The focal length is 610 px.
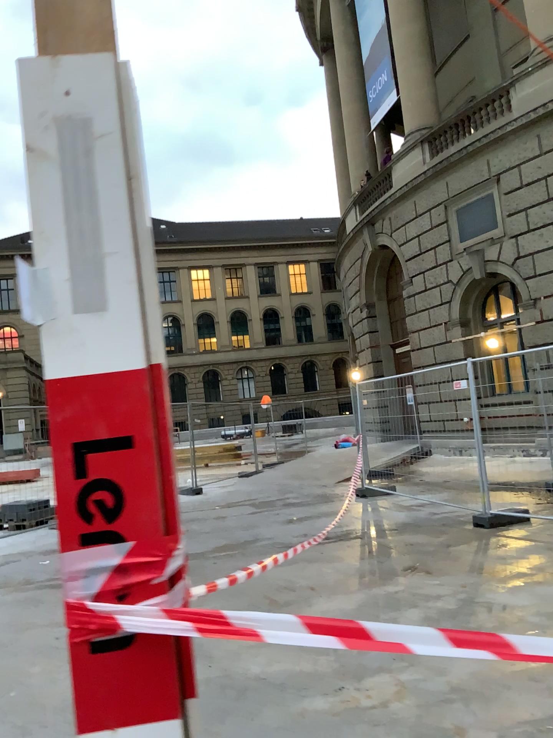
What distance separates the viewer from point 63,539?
90 cm

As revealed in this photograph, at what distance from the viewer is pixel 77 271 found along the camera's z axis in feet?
2.87

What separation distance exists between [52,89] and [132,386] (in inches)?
18.4

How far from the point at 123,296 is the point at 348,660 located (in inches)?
131

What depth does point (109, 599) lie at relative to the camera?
881 millimetres

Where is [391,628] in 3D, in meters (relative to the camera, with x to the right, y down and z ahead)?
(0.77, 1.77, 4.05)

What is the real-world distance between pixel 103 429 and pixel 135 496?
0.35 feet

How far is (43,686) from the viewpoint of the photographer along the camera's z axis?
11.4 ft

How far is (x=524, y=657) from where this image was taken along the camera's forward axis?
135 inches

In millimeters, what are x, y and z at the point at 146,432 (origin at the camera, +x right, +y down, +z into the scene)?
(-188, 105, 896)

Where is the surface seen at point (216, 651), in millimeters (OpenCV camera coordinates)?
(-379, 1858, 3918)

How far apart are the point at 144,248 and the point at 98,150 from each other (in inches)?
6.4

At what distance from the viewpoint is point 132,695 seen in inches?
34.1

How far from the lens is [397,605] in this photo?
176 inches

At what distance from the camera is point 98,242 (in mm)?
887

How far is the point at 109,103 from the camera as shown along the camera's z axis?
934mm

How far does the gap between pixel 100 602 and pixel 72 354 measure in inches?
14.2
